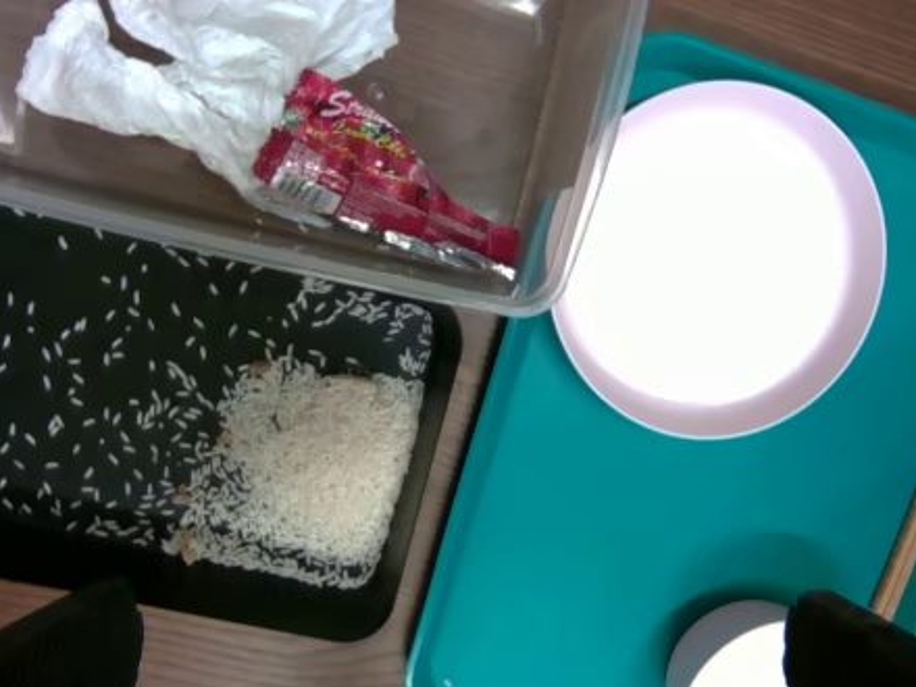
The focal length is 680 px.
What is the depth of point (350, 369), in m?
0.362
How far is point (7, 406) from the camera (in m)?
0.346
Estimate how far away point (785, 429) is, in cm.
39.6
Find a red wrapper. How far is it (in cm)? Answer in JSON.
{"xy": [342, 167], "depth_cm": 32.4}
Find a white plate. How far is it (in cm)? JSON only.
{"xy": [717, 309], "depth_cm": 37.6}
